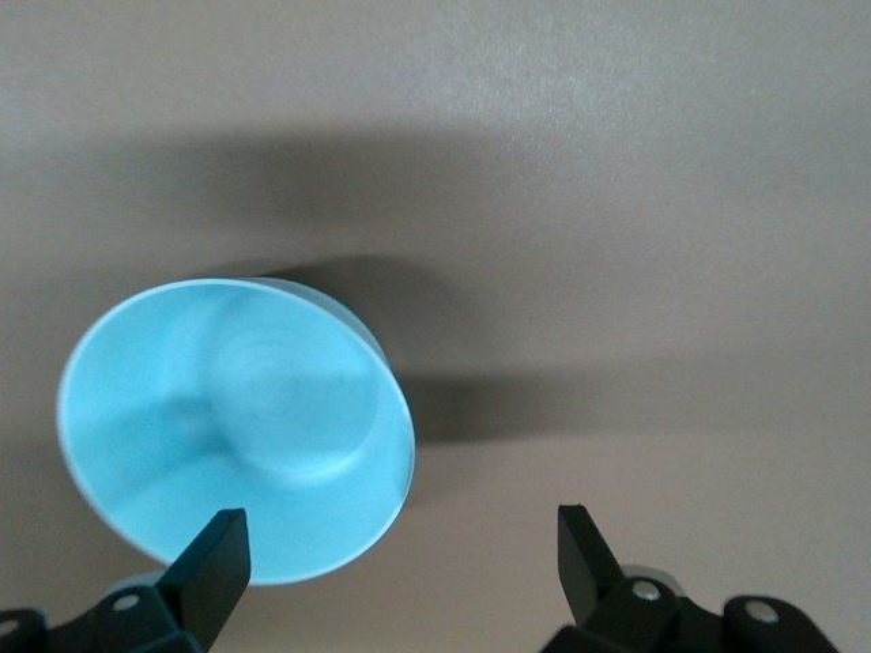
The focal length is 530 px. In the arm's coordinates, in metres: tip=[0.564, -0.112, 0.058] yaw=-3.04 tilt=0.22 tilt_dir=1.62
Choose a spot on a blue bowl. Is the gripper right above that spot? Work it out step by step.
Blue bowl: at (212, 395)
Spot straight below the gripper: (408, 474)
Gap right in the image ≈ -0.084 m
Gap up in the image ≈ 0.012 m
Image right, in the arm's axes = (cos(yaw), sin(yaw)) = (cos(-3.04), sin(-3.04)) = (-0.995, -0.101)
Image up, in the arm's axes = (-sin(yaw), cos(yaw)) = (0.101, -0.995)
Move = gap right · image right + gap up · image up = -0.084 · (-0.995, -0.101) + 0.012 · (0.101, -0.995) = (0.085, -0.003) m
Target = tip + move = (0.564, -0.112) + (0.085, -0.003) = (0.649, -0.115) m
Length of the move = √(0.085² + (-0.003)²) = 0.085 m
Lined up (within 0.02 m)? 0.085 ≥ 0.02, so no
